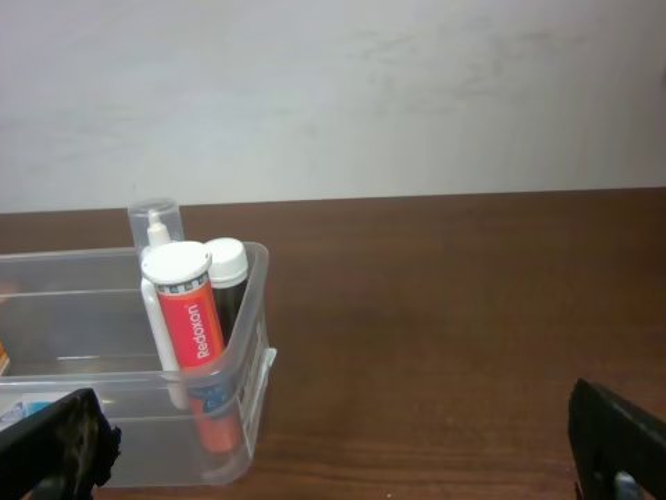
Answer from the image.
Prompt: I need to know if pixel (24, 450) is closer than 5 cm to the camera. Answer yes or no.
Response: no

